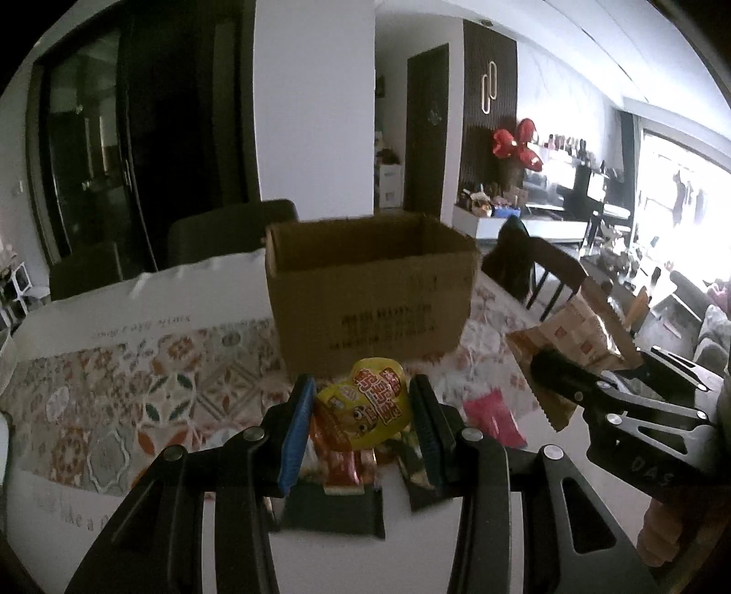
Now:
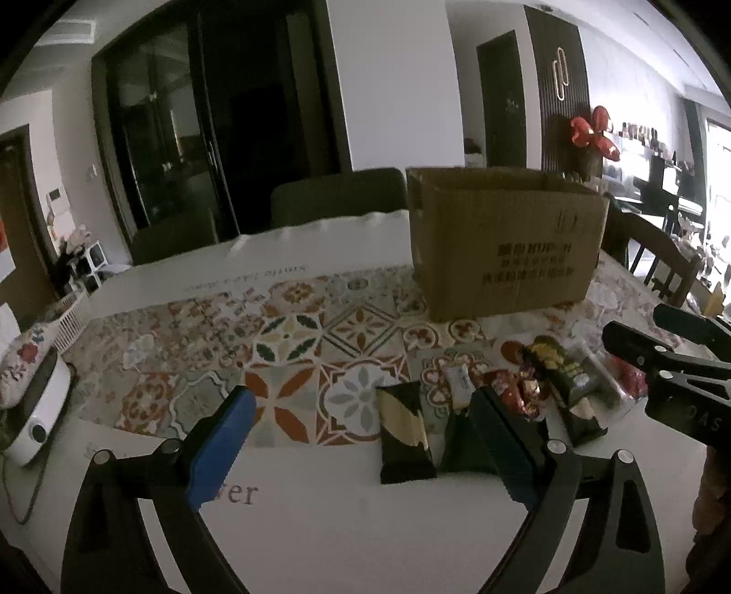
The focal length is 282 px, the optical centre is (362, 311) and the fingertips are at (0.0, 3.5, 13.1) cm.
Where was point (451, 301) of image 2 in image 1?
[303, 366]
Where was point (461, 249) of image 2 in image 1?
[301, 326]
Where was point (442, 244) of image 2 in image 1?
[280, 324]
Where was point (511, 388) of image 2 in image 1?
[346, 459]
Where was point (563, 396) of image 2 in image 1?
[405, 464]
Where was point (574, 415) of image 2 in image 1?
[413, 483]
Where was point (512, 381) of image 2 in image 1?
[349, 451]
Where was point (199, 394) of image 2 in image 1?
[106, 450]
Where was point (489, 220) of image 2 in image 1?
[326, 298]
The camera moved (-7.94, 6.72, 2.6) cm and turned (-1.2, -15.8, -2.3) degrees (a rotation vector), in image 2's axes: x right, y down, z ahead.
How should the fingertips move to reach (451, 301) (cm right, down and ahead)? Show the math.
Match in image 1: (303, 366)
Lens distortion: too large to triangulate
Estimated depth ≈ 29.6 cm
Right of the camera ≈ 9.7 cm
Down from the camera ≈ -1.0 cm
From the fingertips = (right, down, depth) - fingertips = (9.7, -1.0, 29.6) - (0.0, 3.5, 13.1) = (9.7, -4.5, 16.5) cm
Between the fingers? no
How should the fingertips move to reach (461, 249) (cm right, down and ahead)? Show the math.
Match in image 1: (301, 326)
Lens distortion: too large to triangulate
Estimated depth ≈ 25.7 cm
Right of the camera ≈ 9.7 cm
Down from the camera ≈ -6.0 cm
From the fingertips = (right, down, depth) - fingertips = (9.7, -6.0, 25.7) - (0.0, 3.5, 13.1) = (9.7, -9.5, 12.6) cm
Between the fingers? no
